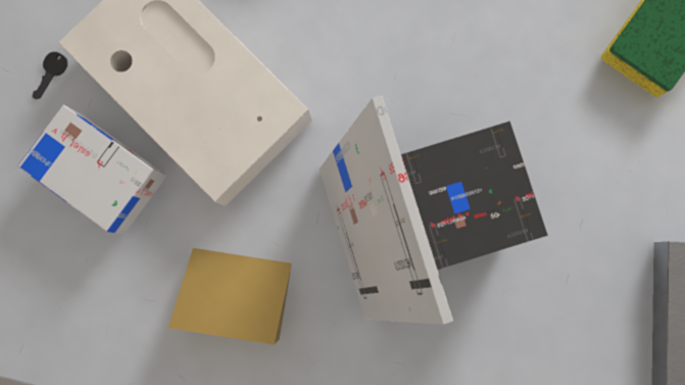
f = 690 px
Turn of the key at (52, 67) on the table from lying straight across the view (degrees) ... 60
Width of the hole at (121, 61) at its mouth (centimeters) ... 1.8
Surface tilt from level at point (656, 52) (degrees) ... 0
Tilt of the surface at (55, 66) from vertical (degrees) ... 90
